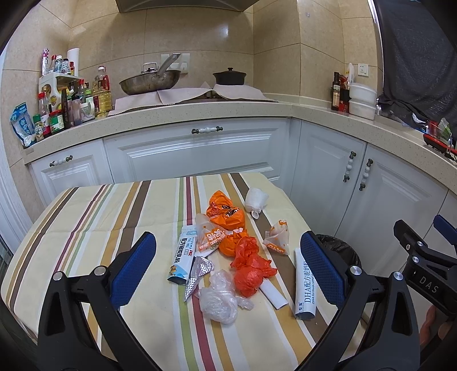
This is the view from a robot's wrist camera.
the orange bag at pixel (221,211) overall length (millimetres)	83
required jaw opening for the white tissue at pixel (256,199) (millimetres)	47
